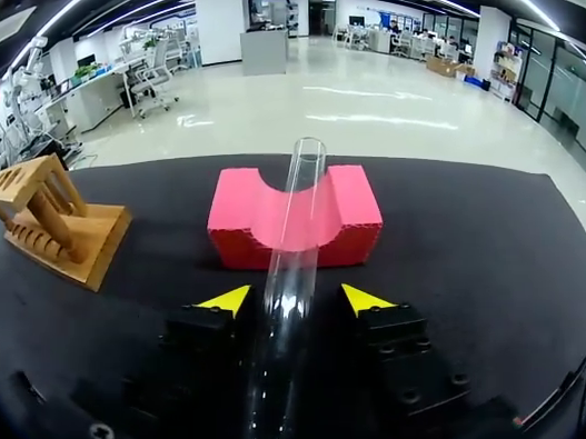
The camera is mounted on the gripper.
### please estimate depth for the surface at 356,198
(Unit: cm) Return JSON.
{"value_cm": 11.1}

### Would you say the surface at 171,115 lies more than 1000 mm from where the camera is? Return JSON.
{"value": true}

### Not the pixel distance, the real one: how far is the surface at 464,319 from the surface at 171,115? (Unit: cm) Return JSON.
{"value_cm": 290.5}

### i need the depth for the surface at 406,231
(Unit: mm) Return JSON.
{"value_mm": 144}

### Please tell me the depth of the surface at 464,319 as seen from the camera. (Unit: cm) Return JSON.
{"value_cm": 9.9}

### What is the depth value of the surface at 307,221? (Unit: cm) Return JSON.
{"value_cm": 11.6}

